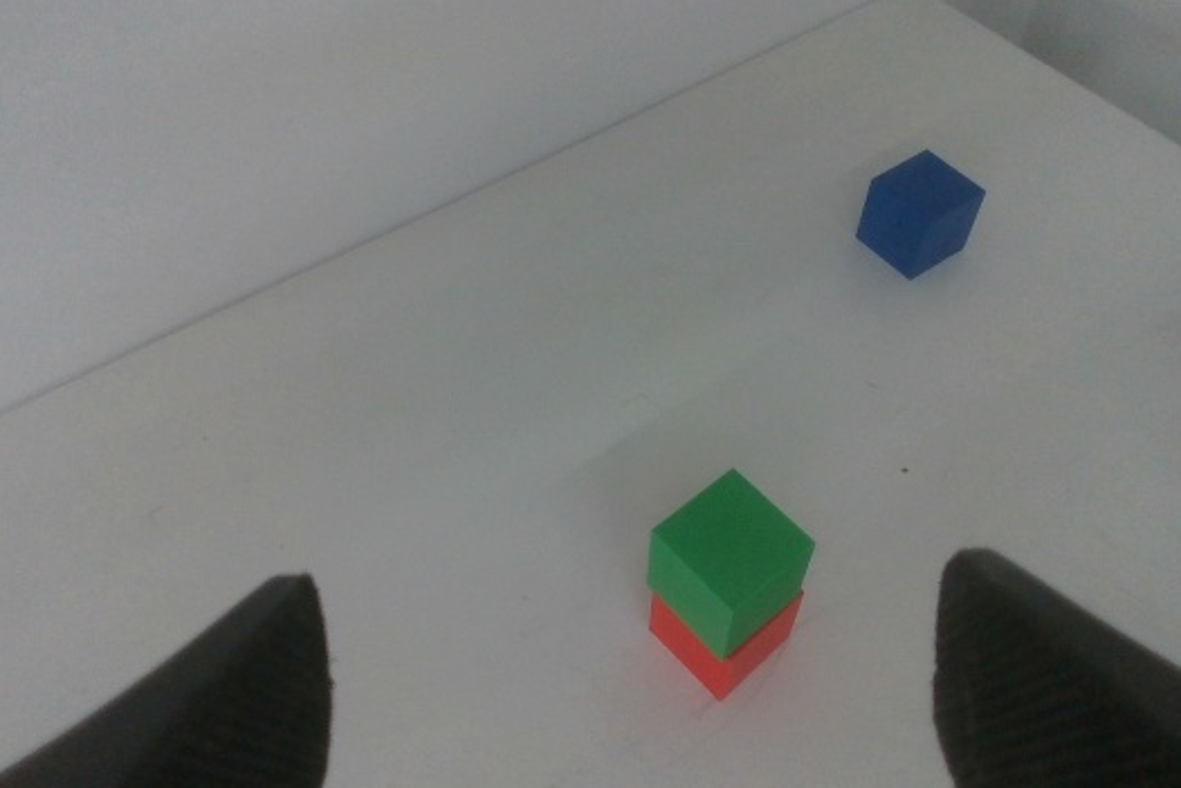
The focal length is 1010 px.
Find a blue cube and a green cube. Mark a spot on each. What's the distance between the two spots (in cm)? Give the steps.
Blue cube: at (926, 200), depth: about 63.3 cm
Green cube: at (730, 551), depth: about 40.5 cm
Difference across the image: about 23.3 cm
Depth difference = 63.3 - 40.5 = 22.8 cm
Total distance = sqrt(difference across the image^2 + depth difference^2) = sqrt(23.3^2 + 22.8^2) = 32.6 cm
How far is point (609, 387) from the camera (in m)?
0.619
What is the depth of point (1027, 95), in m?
0.784
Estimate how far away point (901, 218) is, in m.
0.642
